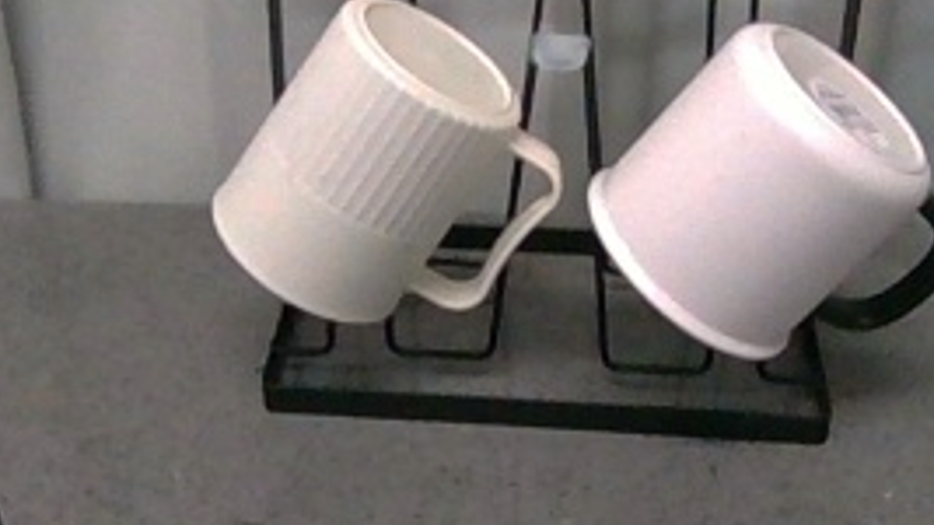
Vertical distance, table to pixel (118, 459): 0 centimetres
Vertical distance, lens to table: 35 centimetres
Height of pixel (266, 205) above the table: 10 centimetres
